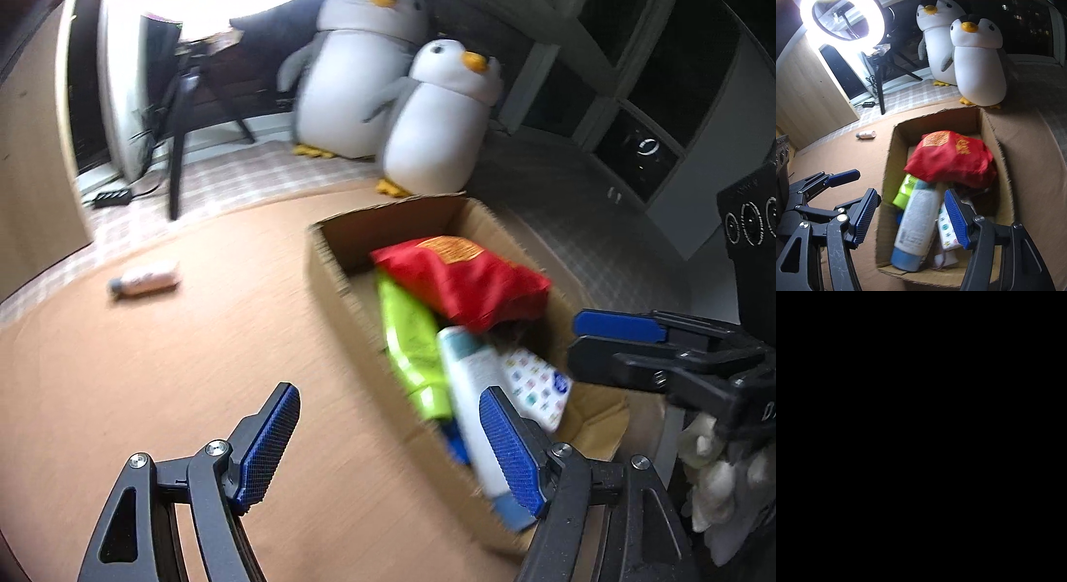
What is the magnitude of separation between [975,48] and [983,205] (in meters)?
0.267

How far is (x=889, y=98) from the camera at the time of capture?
1.565ft

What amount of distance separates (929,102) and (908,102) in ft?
0.236

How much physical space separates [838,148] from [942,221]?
41.7 cm

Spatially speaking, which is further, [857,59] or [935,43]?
[857,59]

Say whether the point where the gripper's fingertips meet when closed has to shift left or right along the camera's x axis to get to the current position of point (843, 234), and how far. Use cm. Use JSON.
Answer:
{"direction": "left", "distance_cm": 3.4}

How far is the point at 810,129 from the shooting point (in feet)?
1.659

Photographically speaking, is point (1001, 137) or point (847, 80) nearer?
point (1001, 137)

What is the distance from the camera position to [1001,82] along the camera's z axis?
0.741 feet

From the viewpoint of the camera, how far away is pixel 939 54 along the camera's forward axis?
0.305 metres

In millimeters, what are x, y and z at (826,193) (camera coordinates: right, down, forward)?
(-282, 139, 323)

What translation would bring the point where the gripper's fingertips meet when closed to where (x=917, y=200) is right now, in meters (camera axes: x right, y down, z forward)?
(0.004, 0.030, 0.054)

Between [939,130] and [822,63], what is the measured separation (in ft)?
1.434

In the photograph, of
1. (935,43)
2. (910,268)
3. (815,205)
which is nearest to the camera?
(910,268)

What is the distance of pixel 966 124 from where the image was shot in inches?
10.04

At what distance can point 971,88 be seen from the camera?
0.258 m

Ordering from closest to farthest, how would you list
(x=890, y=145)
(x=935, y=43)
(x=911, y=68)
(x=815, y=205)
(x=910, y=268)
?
(x=910, y=268), (x=890, y=145), (x=935, y=43), (x=815, y=205), (x=911, y=68)

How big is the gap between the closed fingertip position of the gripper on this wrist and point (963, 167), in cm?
7.2

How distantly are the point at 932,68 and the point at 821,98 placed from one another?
1.351 ft

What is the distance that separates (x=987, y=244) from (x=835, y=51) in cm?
61.9

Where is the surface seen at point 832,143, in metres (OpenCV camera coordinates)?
(-0.344, -0.014, 0.458)

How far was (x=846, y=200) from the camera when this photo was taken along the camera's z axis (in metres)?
0.282

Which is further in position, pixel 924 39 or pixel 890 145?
pixel 924 39

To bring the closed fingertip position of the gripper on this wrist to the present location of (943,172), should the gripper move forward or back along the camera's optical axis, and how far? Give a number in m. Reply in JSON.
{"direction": "forward", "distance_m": 0.045}

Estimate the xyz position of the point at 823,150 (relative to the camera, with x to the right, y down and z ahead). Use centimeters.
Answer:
(-39.4, 1.4, 46.0)

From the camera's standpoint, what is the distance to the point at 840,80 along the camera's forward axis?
48.0 cm

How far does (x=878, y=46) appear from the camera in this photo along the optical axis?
320mm
